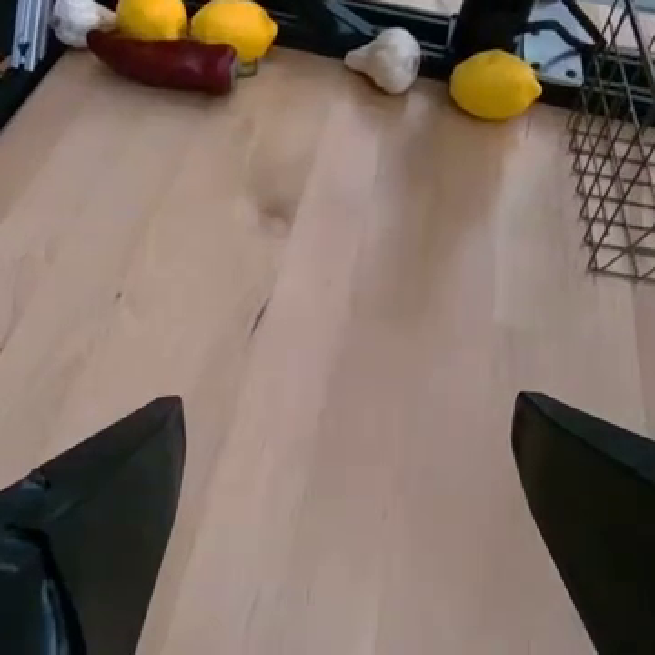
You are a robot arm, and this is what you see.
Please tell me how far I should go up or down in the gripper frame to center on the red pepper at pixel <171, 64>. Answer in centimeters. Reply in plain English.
In the gripper's frame, the vertical correction needed to align with the red pepper at pixel <171, 64> is 8.8 cm up.
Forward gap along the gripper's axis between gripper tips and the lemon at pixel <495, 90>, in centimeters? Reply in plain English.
Looking down the gripper's axis, the fingertips are behind the lemon at pixel <495, 90> by 41.0 cm.
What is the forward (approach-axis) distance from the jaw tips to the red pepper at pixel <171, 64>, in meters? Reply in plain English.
The axial distance from the jaws to the red pepper at pixel <171, 64> is 0.416 m.
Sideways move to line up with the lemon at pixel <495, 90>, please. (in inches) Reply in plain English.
The arm's lateral step to align the jaws with the lemon at pixel <495, 90> is 6.2 in right.
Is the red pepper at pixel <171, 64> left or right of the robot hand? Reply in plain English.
Compared with the jaws, the red pepper at pixel <171, 64> is off to the left.
